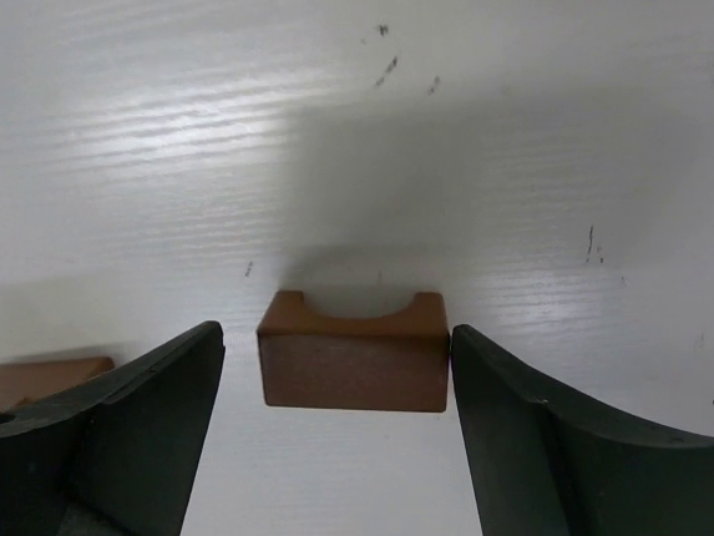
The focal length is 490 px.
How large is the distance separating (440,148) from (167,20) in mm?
91

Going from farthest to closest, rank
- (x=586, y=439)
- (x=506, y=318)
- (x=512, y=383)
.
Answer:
1. (x=506, y=318)
2. (x=512, y=383)
3. (x=586, y=439)

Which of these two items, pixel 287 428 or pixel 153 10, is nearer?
pixel 153 10

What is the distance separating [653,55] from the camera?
137 mm

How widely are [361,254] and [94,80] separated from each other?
102mm

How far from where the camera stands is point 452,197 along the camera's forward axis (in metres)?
0.157

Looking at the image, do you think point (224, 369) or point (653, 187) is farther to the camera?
point (224, 369)

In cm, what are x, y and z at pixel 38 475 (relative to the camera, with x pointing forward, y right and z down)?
(6.4, -4.2, 2.8)

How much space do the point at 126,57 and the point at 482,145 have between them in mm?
113

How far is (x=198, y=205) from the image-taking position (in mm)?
166

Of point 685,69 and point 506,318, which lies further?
point 506,318

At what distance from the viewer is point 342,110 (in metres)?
0.150

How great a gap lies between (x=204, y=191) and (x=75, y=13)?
6.4 centimetres

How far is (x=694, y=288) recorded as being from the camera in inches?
6.37

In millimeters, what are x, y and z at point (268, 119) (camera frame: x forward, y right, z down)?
(153, -28, -47)

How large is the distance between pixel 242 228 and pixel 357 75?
0.063 meters

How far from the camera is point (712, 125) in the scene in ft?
0.467

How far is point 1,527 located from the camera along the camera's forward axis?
2.37 inches

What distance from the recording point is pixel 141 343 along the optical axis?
0.190m

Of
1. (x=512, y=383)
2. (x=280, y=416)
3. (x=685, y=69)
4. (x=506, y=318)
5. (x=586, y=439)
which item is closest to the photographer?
(x=586, y=439)

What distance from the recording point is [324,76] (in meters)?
0.147

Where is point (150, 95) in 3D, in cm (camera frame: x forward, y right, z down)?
(15.4, -6.5, -5.5)

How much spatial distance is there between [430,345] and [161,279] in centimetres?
10.1
